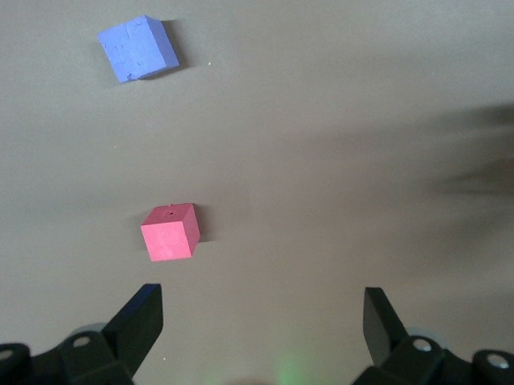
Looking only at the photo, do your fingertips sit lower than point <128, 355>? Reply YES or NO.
NO.

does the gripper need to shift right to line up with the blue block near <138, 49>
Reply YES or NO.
NO.

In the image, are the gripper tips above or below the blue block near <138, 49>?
Below.

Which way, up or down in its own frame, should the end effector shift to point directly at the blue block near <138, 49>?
Up.

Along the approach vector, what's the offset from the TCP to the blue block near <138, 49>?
24.7 cm.

